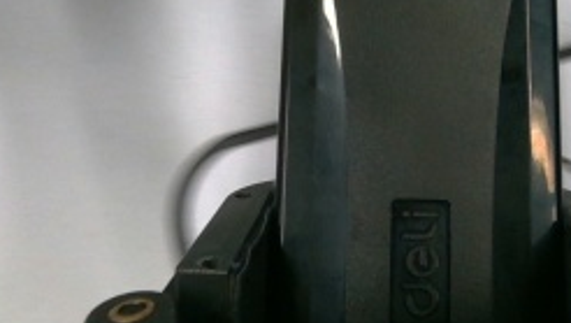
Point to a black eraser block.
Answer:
(416, 135)

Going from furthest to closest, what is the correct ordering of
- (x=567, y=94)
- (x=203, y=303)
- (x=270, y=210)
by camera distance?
(x=567, y=94)
(x=270, y=210)
(x=203, y=303)

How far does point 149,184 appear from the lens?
120 millimetres

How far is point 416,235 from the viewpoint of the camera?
2.92 inches

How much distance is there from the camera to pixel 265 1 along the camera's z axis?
125 millimetres

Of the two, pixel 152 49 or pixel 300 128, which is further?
pixel 152 49

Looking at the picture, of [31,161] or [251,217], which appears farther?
[31,161]

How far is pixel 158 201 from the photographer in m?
0.119

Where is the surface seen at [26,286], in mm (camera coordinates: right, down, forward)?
(-57, 28, 119)

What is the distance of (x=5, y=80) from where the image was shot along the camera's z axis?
128 millimetres

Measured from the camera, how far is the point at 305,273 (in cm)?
7.6

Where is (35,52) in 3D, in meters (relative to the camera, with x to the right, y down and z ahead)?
(-0.058, -0.026, 0.128)

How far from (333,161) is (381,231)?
13 mm

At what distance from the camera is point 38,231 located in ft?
0.397

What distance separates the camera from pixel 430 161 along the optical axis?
0.076 m

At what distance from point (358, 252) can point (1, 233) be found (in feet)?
0.287

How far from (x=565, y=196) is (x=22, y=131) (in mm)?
117

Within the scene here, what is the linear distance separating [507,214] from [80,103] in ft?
0.323
